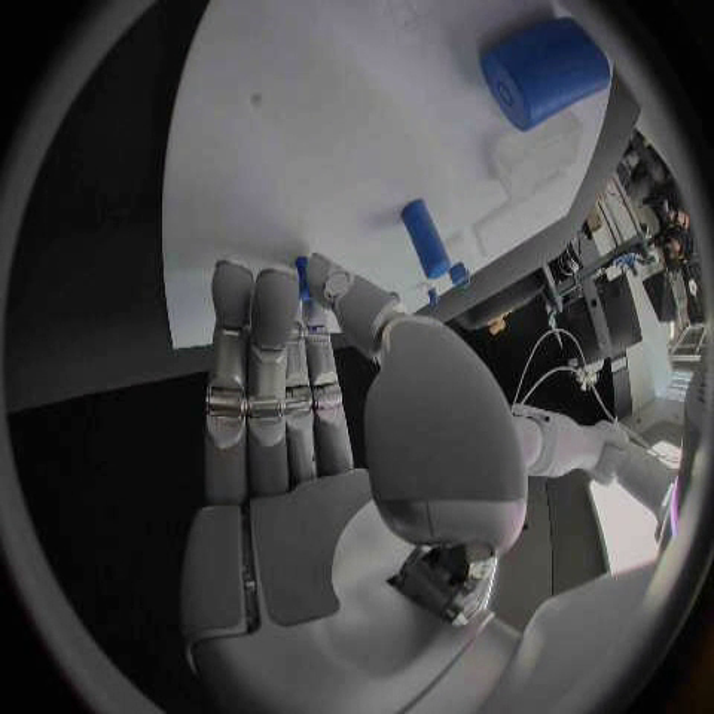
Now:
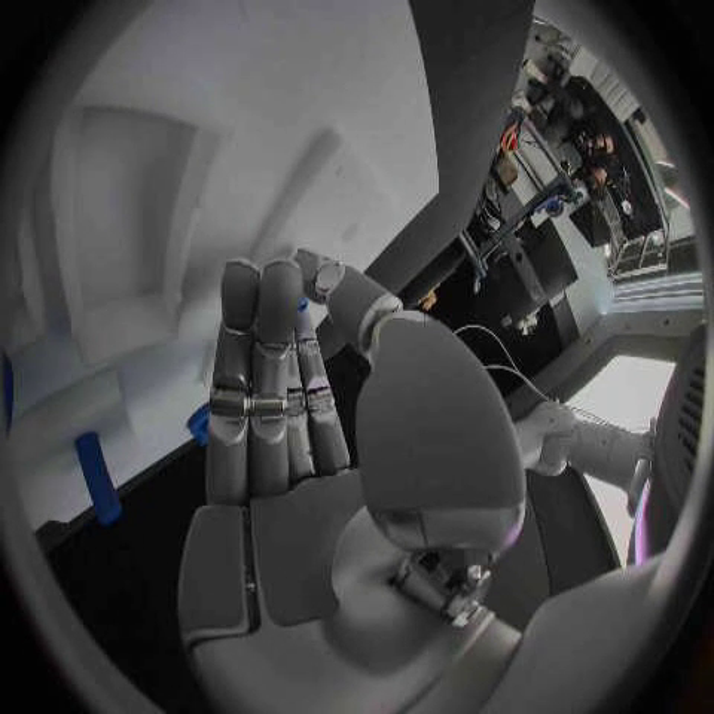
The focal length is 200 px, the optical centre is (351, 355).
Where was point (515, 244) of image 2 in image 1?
[592, 290]
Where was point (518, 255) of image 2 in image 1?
[593, 300]
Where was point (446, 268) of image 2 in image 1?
[520, 298]
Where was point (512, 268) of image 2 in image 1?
[586, 312]
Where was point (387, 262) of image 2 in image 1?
[516, 255]
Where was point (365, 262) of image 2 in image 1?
[516, 244]
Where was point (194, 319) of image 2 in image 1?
[481, 208]
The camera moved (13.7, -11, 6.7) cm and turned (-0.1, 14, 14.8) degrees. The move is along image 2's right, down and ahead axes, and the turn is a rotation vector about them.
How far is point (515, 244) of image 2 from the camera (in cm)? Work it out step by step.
Match in image 1: (592, 290)
Lens distortion: too large to triangulate
Depth by eye ≈ 72.5 cm
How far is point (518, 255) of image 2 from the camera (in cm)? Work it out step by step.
Match in image 1: (593, 300)
Lens distortion: too large to triangulate
Depth by eye ≈ 73.9 cm
